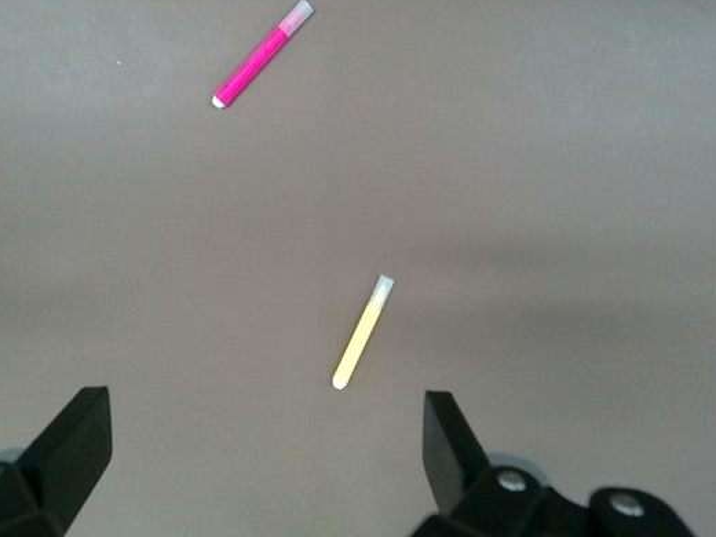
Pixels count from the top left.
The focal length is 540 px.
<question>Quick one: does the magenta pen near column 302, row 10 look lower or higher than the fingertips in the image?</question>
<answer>Higher.</answer>
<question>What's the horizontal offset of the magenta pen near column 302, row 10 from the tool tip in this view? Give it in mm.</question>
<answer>Right: 9 mm.</answer>
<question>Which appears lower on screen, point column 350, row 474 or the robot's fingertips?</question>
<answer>Point column 350, row 474.</answer>
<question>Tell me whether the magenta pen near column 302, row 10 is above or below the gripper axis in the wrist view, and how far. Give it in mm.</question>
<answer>Up: 211 mm.</answer>
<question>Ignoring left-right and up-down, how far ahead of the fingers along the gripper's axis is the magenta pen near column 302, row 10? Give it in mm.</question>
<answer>383 mm.</answer>
